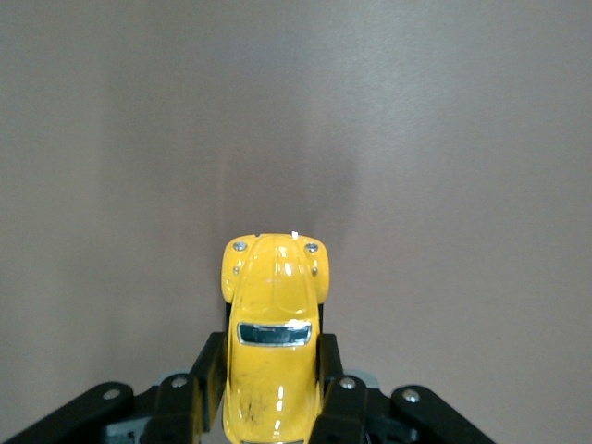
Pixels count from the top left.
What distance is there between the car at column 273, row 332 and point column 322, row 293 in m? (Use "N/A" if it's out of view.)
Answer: About 0.03 m
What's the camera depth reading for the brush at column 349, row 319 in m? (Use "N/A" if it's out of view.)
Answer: N/A
